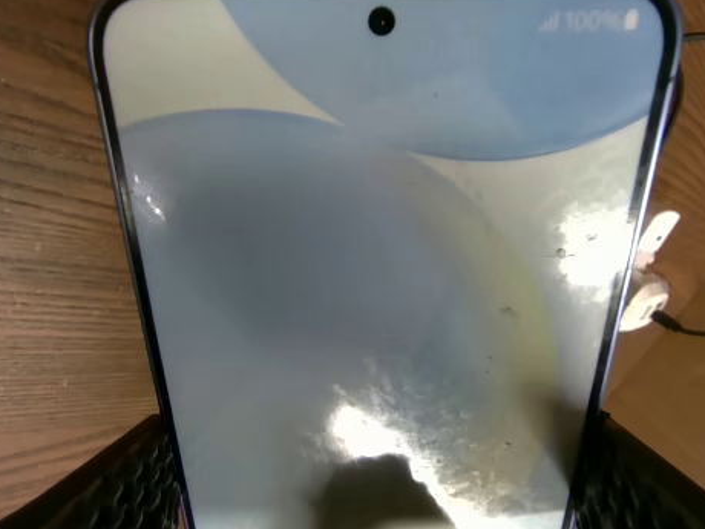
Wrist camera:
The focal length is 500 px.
(1) how far away is point (x=416, y=244) from the camera in this shot
Solution: approx. 7.3 cm
(2) How far is point (x=362, y=154) to point (x=273, y=310)?
Solution: approx. 2.8 cm
(3) From point (x=308, y=388), how far is point (x=227, y=226)?
Solution: approx. 3.0 cm
(4) distance from camera to point (x=227, y=226)?
Solution: approx. 7.2 cm
(5) From this vantage point, how far off is point (x=273, y=310)?
Solution: approx. 7.7 cm
(6) Tell me how far into the scene point (x=308, y=388) sits, measured from the camera.
Solution: approx. 8.3 cm
